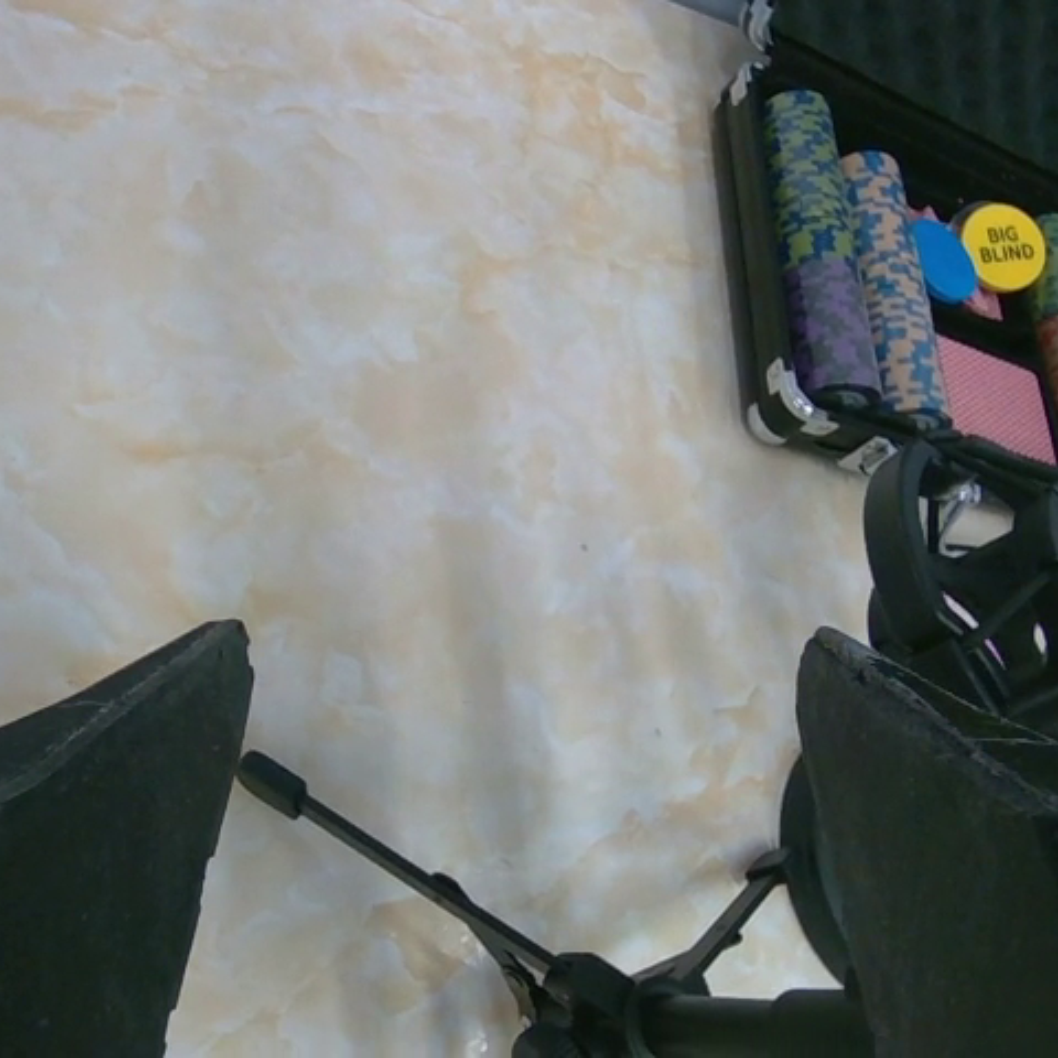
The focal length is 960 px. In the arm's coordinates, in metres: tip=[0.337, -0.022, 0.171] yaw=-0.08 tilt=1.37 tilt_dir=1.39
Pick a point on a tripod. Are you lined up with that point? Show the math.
Tripod: at (598, 1012)
Going straight down, the gripper lands at: (283, 818)
Error right in the picture ≈ 0.070 m
Error up in the picture ≈ -0.050 m
Picture right, in the arm's axes = (cos(yaw), sin(yaw)) = (cos(-0.08), sin(-0.08)) = (0.997, -0.080)
Picture up, in the arm's axes = (-sin(yaw), cos(yaw)) = (0.080, 0.997)
Move = error right * picture right + error up * picture up = 0.070 * (0.997, -0.080) + (-0.050) * (0.080, 0.997) = (0.066, -0.055) m
New position = tip + move = (0.337, -0.022) + (0.066, -0.055) = (0.403, -0.077) m
Length of the move = sqrt(0.066^2 + (-0.055)^2) = 0.086 m
Lined up (within 0.02 m)? 0.086 >= 0.02, so no
